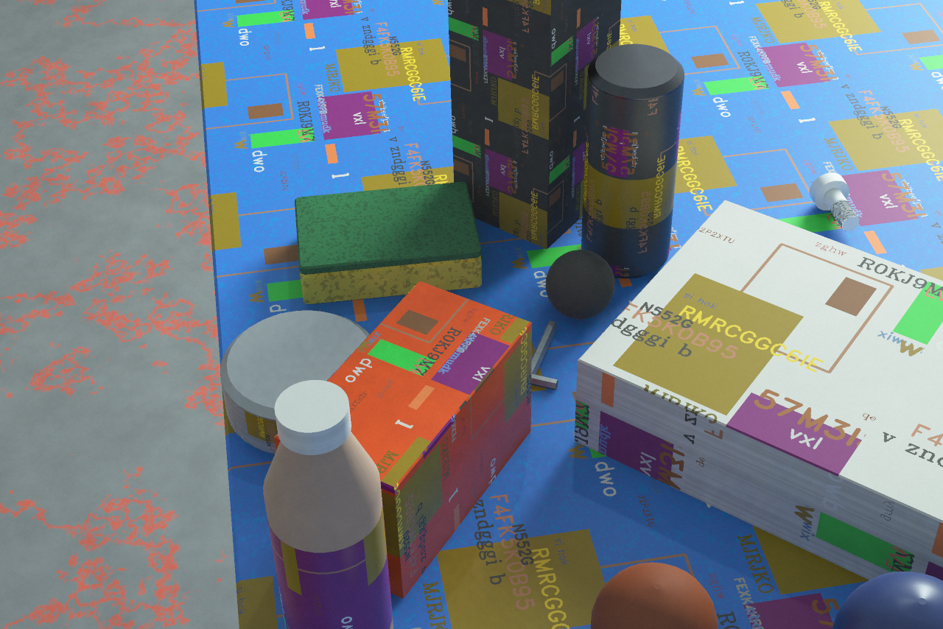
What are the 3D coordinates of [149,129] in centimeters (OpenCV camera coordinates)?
(-47.6, -27.4, 223.9)

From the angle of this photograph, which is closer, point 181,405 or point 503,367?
point 503,367

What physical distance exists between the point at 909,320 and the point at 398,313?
0.864 feet

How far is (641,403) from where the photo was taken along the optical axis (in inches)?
29.65

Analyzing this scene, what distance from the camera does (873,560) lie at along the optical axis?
0.720 m

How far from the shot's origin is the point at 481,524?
761 millimetres

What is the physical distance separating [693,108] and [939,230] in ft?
0.633

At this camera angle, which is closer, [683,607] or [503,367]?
[683,607]

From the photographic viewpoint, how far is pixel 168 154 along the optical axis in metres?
2.191

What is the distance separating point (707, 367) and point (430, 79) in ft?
1.293

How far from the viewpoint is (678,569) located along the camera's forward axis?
2.212 ft

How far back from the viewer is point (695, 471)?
2.488ft

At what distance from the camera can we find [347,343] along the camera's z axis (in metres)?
0.812

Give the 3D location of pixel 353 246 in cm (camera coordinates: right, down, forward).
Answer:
(-6.9, -4.0, 88.2)

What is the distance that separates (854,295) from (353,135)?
0.375 metres

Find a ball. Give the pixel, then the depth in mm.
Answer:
(580,284), 848 mm

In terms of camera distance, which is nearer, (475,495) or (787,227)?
(475,495)

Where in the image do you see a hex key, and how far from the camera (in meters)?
(540, 356), 0.845 meters

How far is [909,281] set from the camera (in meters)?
0.802
